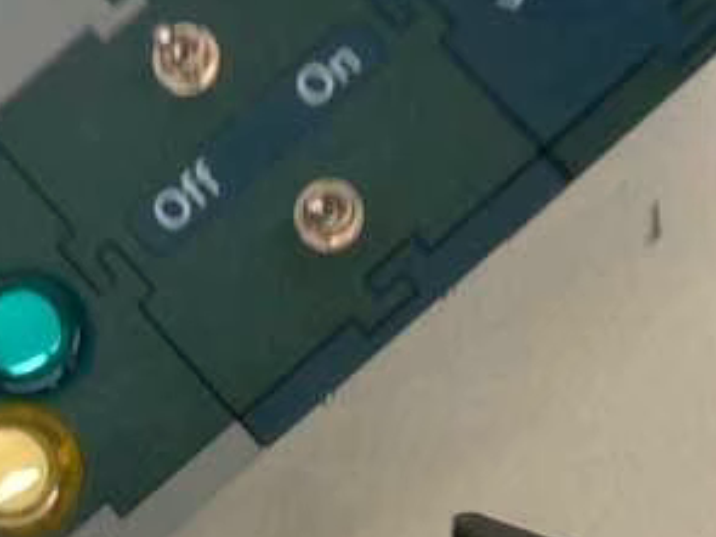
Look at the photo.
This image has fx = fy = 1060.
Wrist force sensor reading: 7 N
From the camera, how far is pixel (408, 144)?
Close to 10.7 inches.
How far is pixel (217, 244) from me, looking through this camera?
It's 10.3 inches away.
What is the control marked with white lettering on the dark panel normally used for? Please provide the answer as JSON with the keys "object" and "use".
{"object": "labelled control", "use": "switching something on or off"}
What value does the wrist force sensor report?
The wrist force sensor reports 7 N.
Please report the distance between the lens and pixel (146, 20).
Around 10.6 inches.
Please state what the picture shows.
The picture shows a close view of a dark panel with "Off" and "On" labels, two metallic fasteners and two coloured round parts on a light surface.
Would you say the yellow button near (18, 470) sits under 6 inches away from the camera?
No
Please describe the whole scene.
A dark green and blue panel with interlocking seams lies diagonally across a pale surface. It carries the white labels "Off" and "On" beside two shiny metallic fasteners. A teal round part and a yellow round part are partly visible at the left edge.
